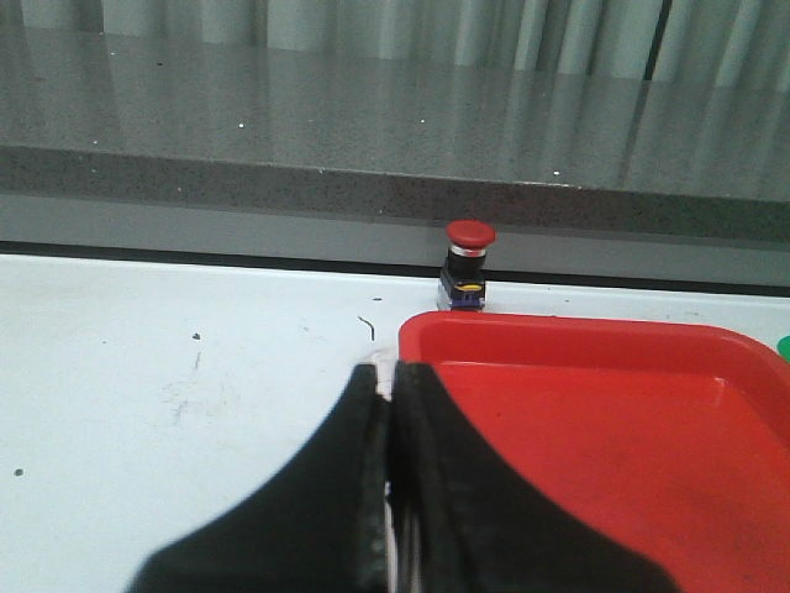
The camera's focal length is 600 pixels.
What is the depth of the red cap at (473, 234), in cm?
45.0
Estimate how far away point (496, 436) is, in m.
0.365
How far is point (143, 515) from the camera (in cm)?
29.9
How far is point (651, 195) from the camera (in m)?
0.520
